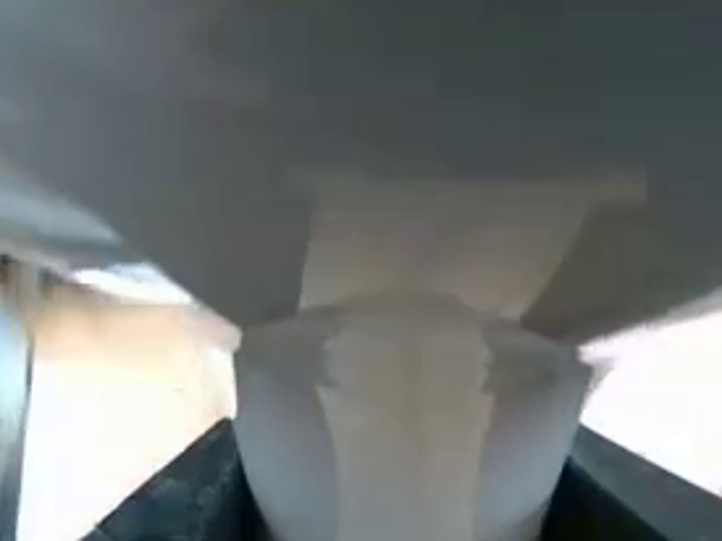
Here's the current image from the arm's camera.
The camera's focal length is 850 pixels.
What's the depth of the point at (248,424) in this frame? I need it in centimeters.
7.9

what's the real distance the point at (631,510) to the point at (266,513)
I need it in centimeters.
3.4

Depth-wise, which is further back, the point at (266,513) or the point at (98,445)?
point at (98,445)

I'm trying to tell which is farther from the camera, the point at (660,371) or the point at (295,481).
point at (660,371)

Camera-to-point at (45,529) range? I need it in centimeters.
20.5

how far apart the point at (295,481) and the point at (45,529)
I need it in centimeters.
15.3

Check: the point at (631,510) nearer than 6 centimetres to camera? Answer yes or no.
No.

